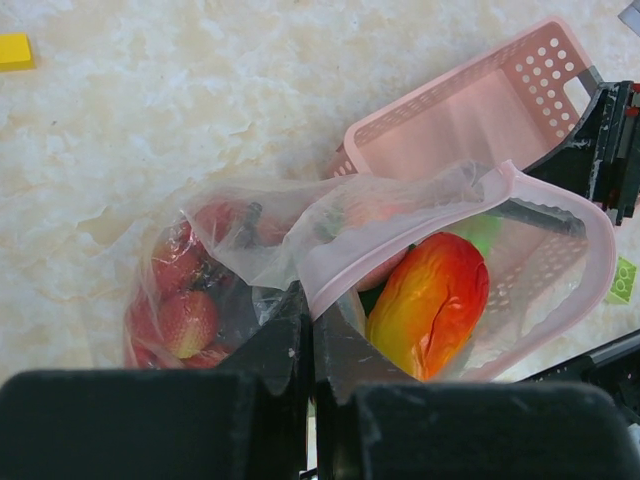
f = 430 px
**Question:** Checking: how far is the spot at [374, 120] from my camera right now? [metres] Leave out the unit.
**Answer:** 0.351

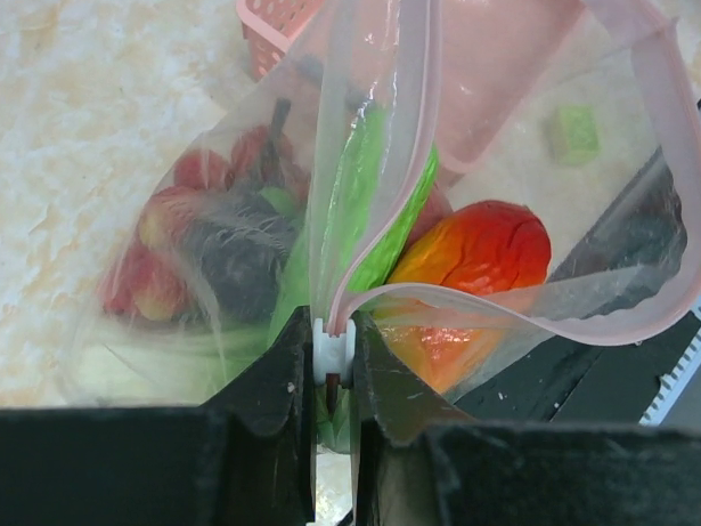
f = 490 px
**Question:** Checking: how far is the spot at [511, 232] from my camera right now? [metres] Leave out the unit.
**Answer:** 0.200

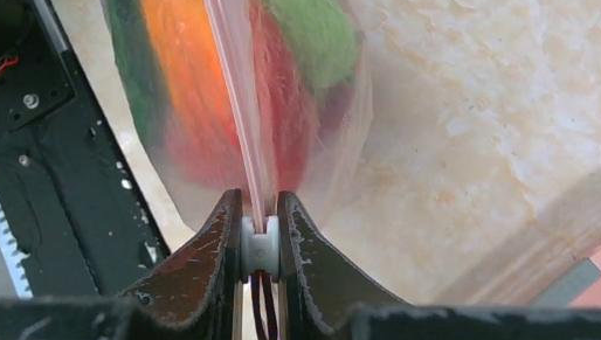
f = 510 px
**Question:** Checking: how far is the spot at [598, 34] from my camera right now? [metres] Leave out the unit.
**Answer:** 0.394

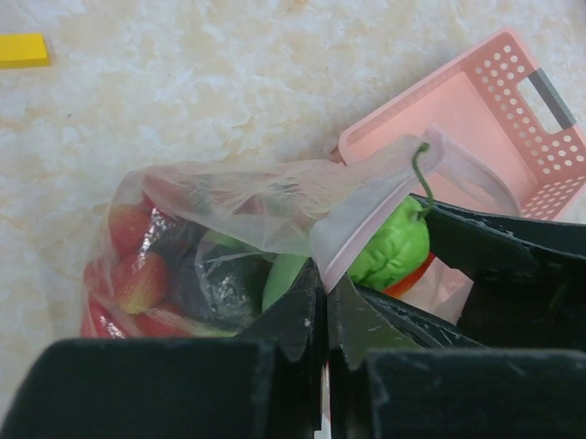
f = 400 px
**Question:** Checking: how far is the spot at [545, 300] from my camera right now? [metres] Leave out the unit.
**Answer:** 0.166

